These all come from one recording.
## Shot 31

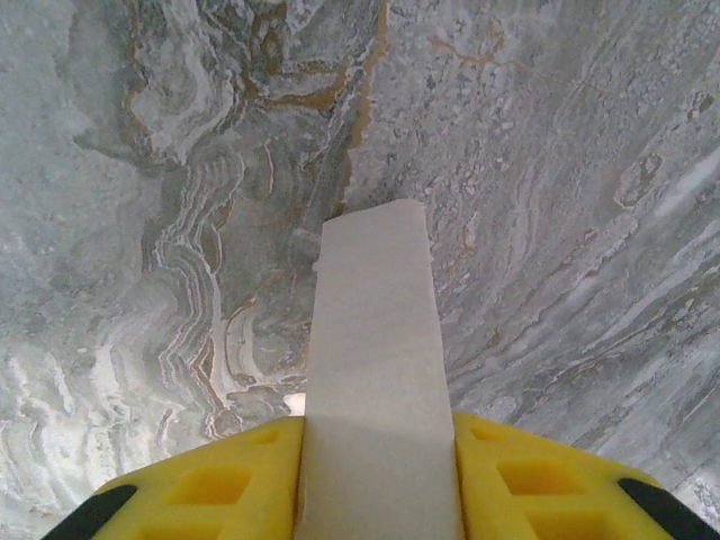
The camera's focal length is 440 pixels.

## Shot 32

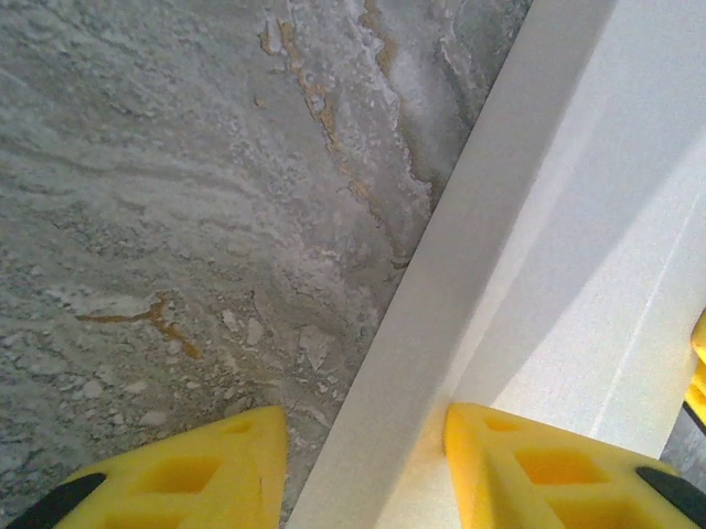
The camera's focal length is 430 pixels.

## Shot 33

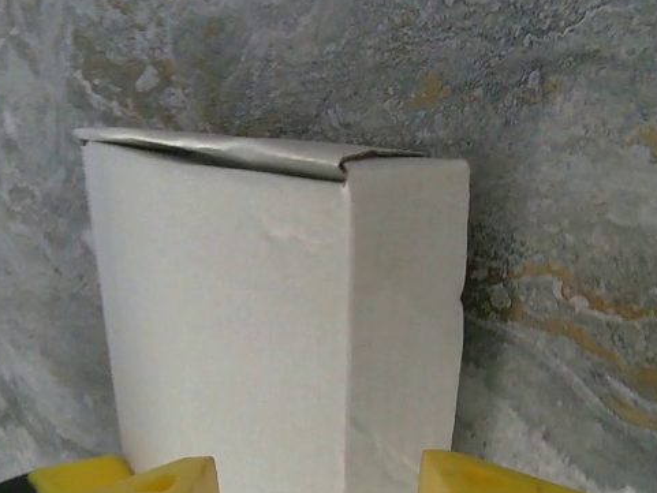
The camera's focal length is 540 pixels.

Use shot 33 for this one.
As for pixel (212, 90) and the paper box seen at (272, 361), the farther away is pixel (212, 90).
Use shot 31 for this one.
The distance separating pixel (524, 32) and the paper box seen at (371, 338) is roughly 8.7 centimeters.
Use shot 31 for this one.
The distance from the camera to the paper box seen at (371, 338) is 9.4 centimeters.
